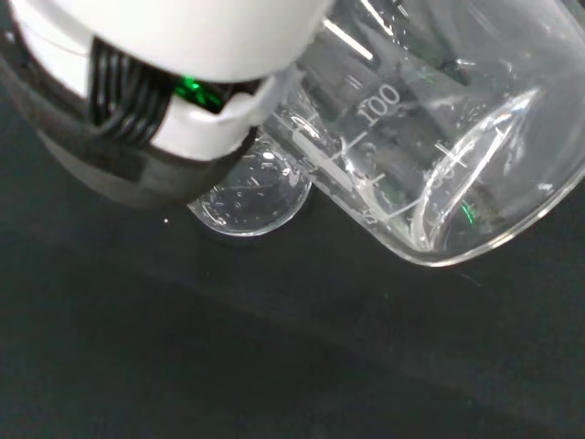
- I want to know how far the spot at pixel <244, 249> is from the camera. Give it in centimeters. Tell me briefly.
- Close to 26.4 cm.
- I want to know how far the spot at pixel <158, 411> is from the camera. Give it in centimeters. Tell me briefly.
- Close to 23.7 cm.
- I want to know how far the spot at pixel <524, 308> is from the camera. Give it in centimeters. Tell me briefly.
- Close to 22.6 cm.
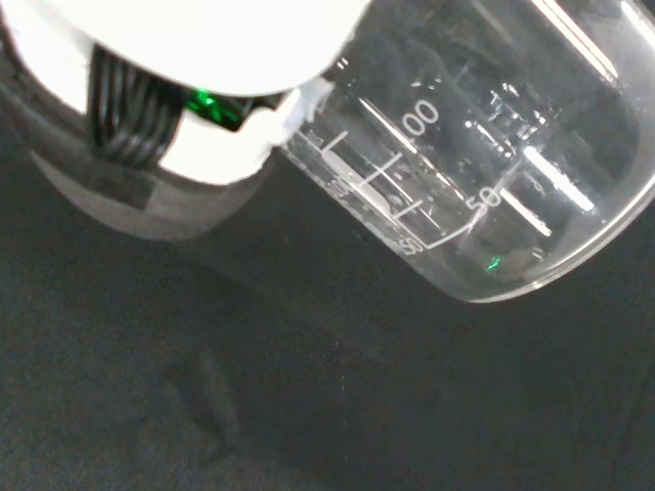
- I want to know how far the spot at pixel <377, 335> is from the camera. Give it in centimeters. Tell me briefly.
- Close to 29.1 cm.
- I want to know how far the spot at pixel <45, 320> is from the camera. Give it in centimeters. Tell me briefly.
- Close to 24.7 cm.
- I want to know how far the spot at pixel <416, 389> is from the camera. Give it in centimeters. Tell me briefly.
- Close to 29.6 cm.
